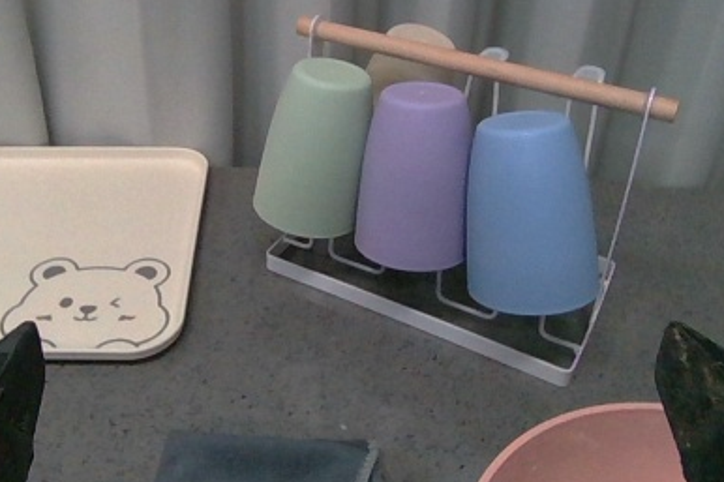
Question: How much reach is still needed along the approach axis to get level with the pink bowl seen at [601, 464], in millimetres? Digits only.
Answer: 148

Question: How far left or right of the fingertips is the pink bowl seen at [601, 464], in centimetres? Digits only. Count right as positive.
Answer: 13.8

